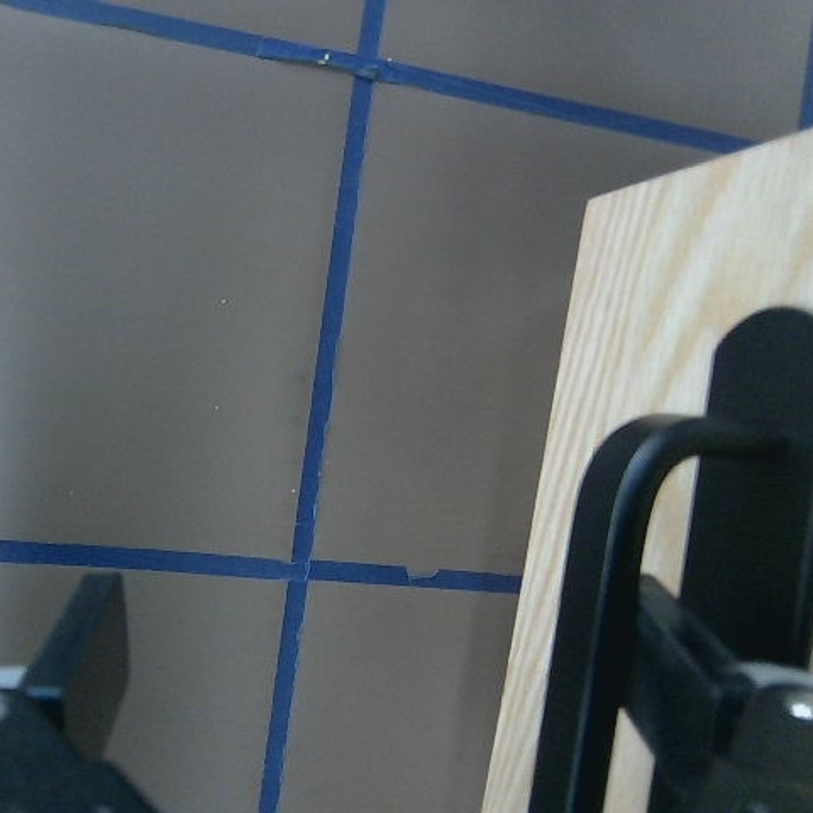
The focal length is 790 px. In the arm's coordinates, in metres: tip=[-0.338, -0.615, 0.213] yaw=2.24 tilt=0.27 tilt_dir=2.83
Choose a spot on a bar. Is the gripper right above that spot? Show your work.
Bar: pixel (597, 576)
Where the gripper would land: (240, 463)
Gap right in the picture ~ 0.031 m
Gap up in the picture ~ 0.011 m, after correcting for the viewing angle (in raw pixels, the point is below the landing spot)
Picture right, in the arm's axes = (cos(yaw), sin(yaw)) = (cos(2.24), sin(2.24)) = (-0.620, 0.784)
Picture up, in the arm's axes = (-sin(yaw), cos(yaw)) = (-0.784, -0.620)
Move = gap right * picture right + gap up * picture up = 0.031 * (-0.620, 0.784) + 0.011 * (-0.784, -0.620) = (-0.028, 0.017) m
Goal = tip + move = (-0.338, -0.615) + (-0.028, 0.017) = (-0.366, -0.598) m
Length of the move = sqrt((-0.028)**2 + 0.017**2) = 0.033 m
Lined up (within 0.02 m)? 0.033 >= 0.02, so no
